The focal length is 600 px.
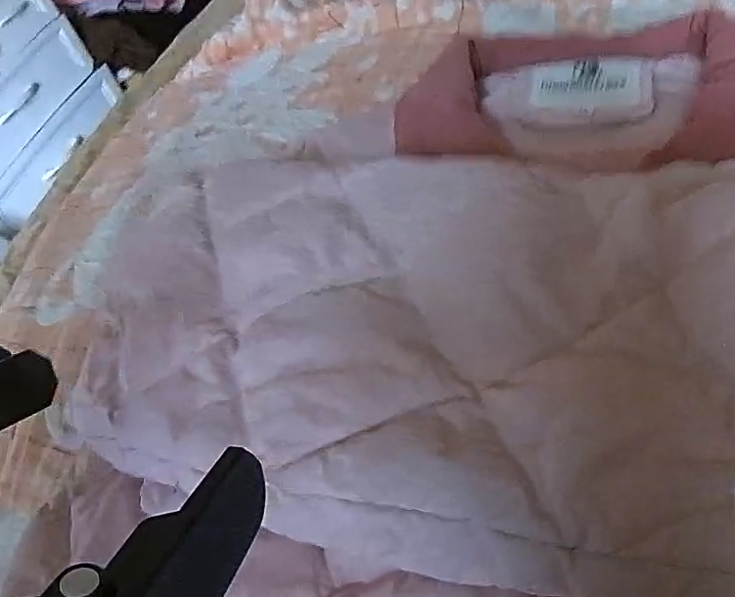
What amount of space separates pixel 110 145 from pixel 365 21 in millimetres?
343

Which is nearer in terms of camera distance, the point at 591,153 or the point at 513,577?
the point at 513,577

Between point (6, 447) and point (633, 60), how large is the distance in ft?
1.75

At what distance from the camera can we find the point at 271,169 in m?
0.33

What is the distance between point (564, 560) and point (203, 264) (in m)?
0.22

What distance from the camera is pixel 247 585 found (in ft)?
0.75

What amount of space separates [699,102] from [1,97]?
1529mm

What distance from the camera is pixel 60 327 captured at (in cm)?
47.1

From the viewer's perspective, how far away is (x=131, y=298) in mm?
321

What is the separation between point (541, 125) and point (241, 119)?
32.8 centimetres

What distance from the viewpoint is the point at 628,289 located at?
18.4 centimetres

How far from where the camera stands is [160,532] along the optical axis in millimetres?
88

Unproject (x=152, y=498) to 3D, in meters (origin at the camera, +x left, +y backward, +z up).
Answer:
(0.104, -0.258, -0.091)

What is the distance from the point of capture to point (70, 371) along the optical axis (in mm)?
427

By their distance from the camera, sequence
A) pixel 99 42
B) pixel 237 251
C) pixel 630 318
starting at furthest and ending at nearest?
pixel 99 42, pixel 237 251, pixel 630 318

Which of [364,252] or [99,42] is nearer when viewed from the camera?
[364,252]

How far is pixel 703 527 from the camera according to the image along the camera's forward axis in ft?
0.45

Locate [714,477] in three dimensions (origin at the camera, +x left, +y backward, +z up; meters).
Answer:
(-0.094, -0.141, -0.051)

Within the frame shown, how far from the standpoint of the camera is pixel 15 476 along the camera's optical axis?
38.2 cm

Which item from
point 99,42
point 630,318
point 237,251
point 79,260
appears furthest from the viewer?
point 99,42

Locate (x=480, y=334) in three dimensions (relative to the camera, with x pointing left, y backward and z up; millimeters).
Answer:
(-37, -199, -12)

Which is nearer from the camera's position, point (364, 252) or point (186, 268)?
point (364, 252)

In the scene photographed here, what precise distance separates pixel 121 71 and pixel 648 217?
5.443 ft
